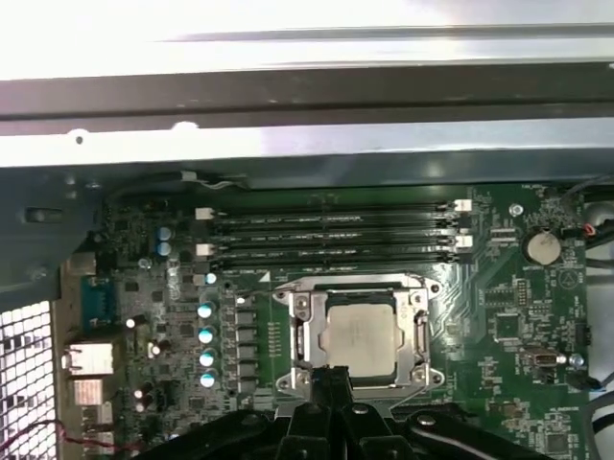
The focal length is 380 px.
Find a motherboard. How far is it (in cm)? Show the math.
Position in the image: (444, 291)
Edges: (84, 310), (585, 322)
Span in pixels = sqrt((585 - 84)^2 + (322 - 310)^2) = 501 px
True span ≈ 30.4 cm
Distance from the camera = focal length * true span / span in pixels = 380 * 30.4 / 501 = 23.1 cm
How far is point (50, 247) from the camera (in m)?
0.16
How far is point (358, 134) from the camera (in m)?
0.08
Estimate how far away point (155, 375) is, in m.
0.23
